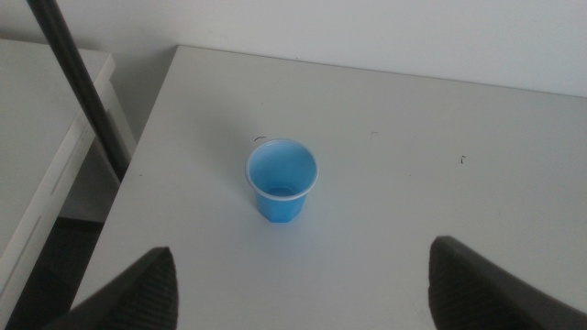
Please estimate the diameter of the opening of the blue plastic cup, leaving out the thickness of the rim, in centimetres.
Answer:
~6cm
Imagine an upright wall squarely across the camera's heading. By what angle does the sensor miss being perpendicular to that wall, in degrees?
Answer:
~35 degrees
